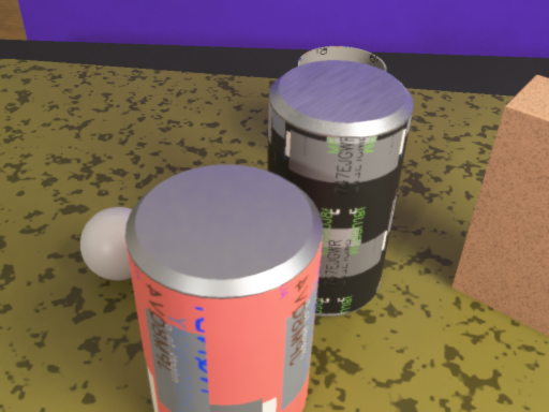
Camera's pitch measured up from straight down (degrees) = 51 deg
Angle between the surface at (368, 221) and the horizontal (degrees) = 90 deg
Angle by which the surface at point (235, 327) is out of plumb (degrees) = 0 deg
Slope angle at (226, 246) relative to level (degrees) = 0 deg
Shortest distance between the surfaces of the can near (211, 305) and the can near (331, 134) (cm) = 2.1 cm
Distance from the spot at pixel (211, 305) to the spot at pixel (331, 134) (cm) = 9.4 cm
